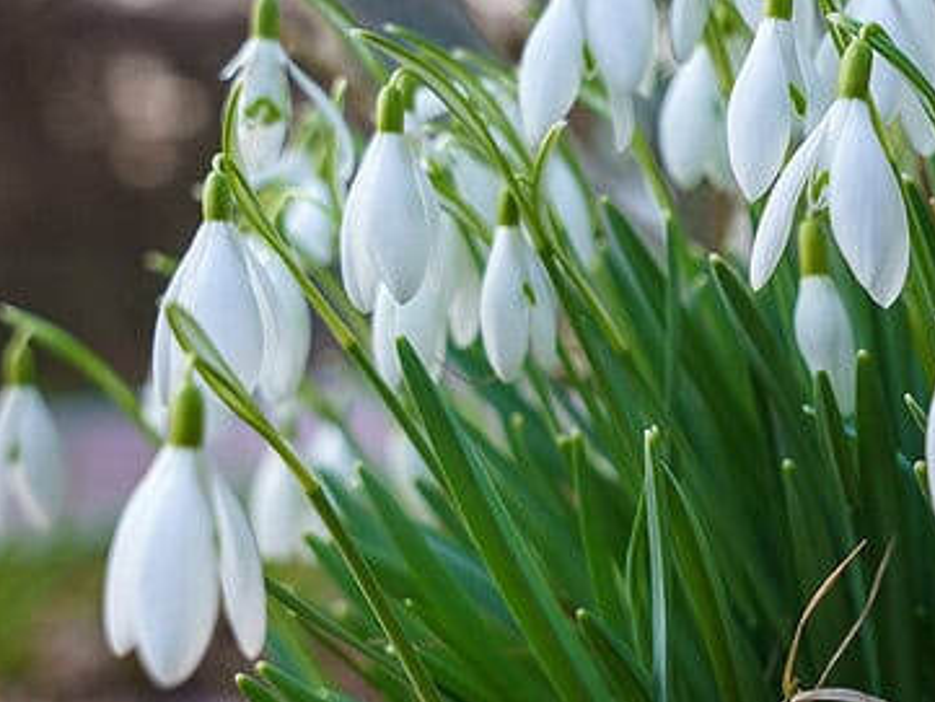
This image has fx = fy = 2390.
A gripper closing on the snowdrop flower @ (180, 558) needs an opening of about 1.4 cm.
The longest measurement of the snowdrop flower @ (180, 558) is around 2.8 cm.
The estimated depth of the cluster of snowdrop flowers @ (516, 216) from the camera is 23.9 cm.
